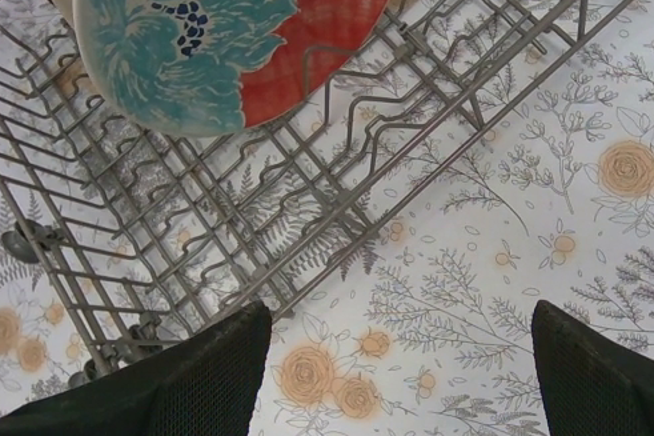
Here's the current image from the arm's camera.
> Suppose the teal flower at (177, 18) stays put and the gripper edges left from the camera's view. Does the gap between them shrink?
Yes.
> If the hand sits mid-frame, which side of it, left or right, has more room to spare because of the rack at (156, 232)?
Right.
